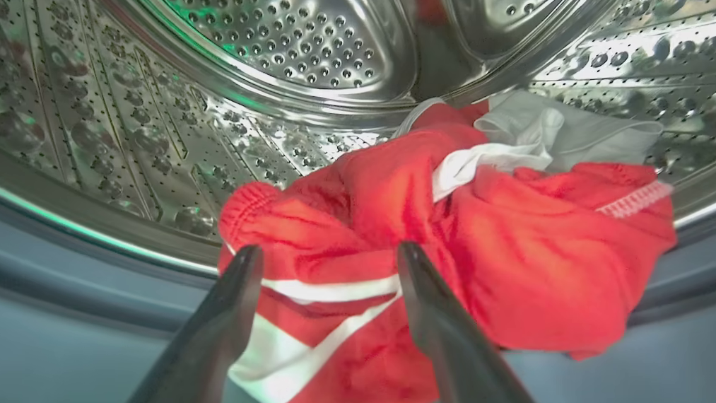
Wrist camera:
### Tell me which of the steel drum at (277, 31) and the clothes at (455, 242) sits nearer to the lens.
The clothes.

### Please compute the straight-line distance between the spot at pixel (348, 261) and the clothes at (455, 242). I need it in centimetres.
Approx. 4.0 centimetres.

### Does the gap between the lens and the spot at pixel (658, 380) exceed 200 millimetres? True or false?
False.

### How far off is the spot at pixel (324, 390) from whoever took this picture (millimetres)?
Approx. 111 millimetres.

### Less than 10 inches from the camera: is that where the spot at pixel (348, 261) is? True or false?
True.

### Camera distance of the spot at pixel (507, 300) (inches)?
Approx. 4.7 inches.

